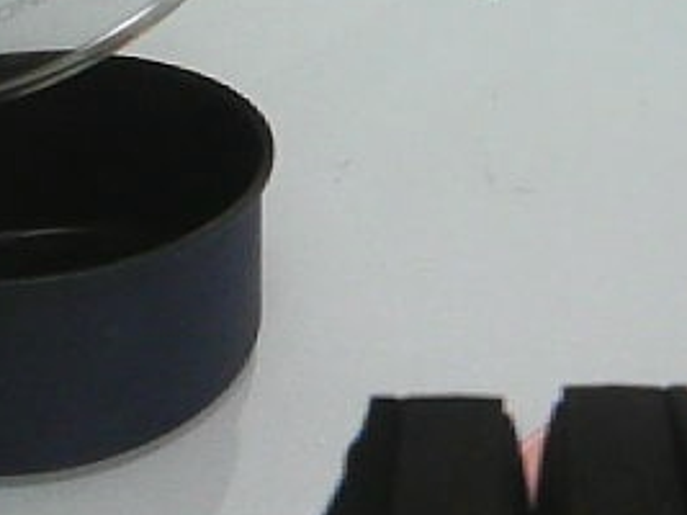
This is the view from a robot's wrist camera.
### The spot at pixel column 600, row 464 — depth?
10.1 centimetres

### Where along the depth axis is the spot at pixel column 351, row 73, counting from the camera?
73.8 centimetres

### depth from camera for the spot at pixel column 513, row 117
69.4 centimetres

### From where this photo was taken, how far away is the spot at pixel column 613, row 243?
58.7 centimetres

### If you measured straight from the spot at pixel column 114, row 132 to the spot at pixel column 613, row 243 with a ruler, what would you get?
23.0 centimetres

